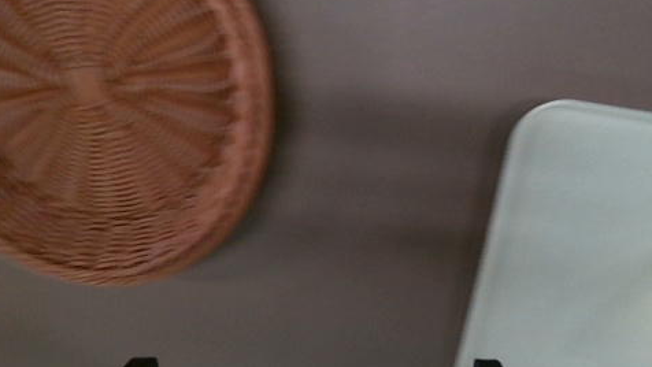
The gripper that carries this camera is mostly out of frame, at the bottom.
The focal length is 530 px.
Work out how far the gripper fingertips are from the basket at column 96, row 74. No need to be exact.
Roughly 0.33 m
